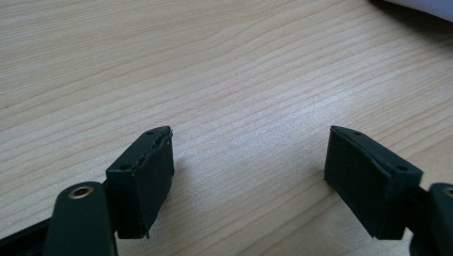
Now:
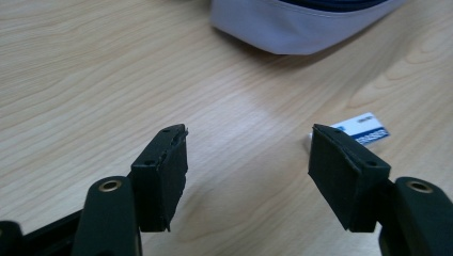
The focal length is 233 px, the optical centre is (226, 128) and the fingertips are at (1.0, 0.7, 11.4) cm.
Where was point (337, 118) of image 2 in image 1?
out of view
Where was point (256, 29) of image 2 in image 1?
out of view
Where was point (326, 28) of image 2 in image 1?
out of view
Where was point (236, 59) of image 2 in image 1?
[400, 33]
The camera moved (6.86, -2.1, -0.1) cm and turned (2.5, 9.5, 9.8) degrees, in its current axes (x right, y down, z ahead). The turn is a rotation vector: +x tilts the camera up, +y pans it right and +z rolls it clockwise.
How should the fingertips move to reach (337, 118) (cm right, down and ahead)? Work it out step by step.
In image 1: out of view, so can't triangulate
Estimated depth ≈ 14.6 cm
Right of the camera = (x − centre x) × depth ÷ focal length = (337 − 226) × 14.6 ÷ 233 = 7.0 cm
Down from the camera = (y − centre y) × depth ÷ focal length = (118 − 128) × 14.6 ÷ 233 = -0.6 cm
Offset = (right, down, depth) − fingertips = (7.0, -0.6, 14.6) − (1.0, 0.7, 11.4) = (6.0, -1.3, 3.2) cm
Between the fingers? no
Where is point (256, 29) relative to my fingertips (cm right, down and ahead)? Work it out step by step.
In image 1: out of view, so can't triangulate
Estimated depth ≈ 14.6 cm
Right of the camera = (x − centre x) × depth ÷ focal length = (256 − 226) × 14.6 ÷ 233 = 1.9 cm
Down from the camera = (y − centre y) × depth ÷ focal length = (29 − 128) × 14.6 ÷ 233 = -6.2 cm
Offset = (right, down, depth) − fingertips = (1.9, -6.2, 14.6) − (1.0, 0.7, 11.4) = (0.9, -6.9, 3.2) cm
Between the fingers? no
